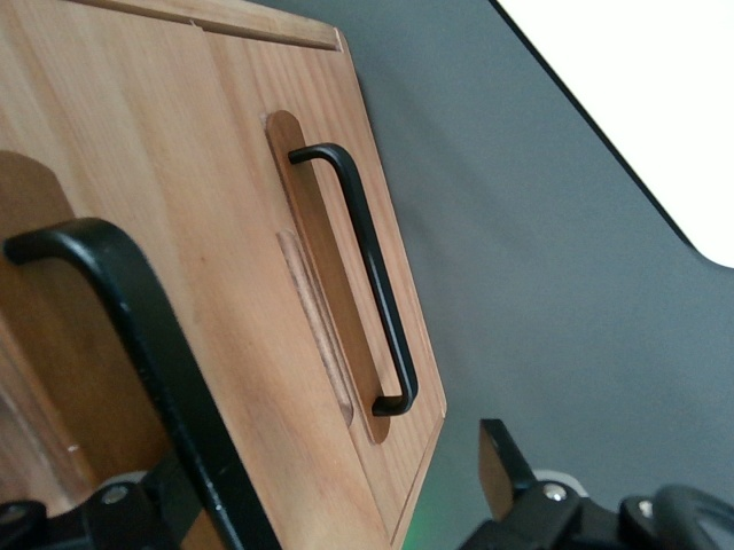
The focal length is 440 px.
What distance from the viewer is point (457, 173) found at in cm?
33.7

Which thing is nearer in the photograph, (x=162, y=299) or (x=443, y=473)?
(x=162, y=299)

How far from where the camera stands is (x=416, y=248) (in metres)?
0.373

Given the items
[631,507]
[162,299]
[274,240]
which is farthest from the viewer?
[274,240]

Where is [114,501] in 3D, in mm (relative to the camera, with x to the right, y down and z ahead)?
(-56, 49, 95)

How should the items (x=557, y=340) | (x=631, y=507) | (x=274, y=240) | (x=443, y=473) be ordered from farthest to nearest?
(x=443, y=473), (x=557, y=340), (x=274, y=240), (x=631, y=507)

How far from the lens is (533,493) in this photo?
0.312ft

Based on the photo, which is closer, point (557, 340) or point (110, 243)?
point (110, 243)

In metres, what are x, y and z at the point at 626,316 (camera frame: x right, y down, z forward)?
(0.191, 0.031, 0.330)

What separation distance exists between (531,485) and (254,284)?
0.138m

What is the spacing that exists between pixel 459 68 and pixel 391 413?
0.783 ft

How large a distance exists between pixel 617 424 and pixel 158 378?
0.377 m

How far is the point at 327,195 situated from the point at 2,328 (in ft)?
0.589

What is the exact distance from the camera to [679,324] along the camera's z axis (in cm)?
31.7

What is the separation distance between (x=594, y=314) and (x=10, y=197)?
0.350m

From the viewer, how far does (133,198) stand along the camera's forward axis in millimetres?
147

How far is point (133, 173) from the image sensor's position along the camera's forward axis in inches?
5.84

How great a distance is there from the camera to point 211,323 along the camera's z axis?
0.170 meters

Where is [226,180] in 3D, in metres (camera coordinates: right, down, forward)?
(-0.063, -0.041, 0.190)

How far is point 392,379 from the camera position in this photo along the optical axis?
308mm

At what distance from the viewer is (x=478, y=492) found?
1.482ft

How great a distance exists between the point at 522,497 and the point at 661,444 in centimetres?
34.4

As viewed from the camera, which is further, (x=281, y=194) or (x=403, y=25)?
(x=403, y=25)
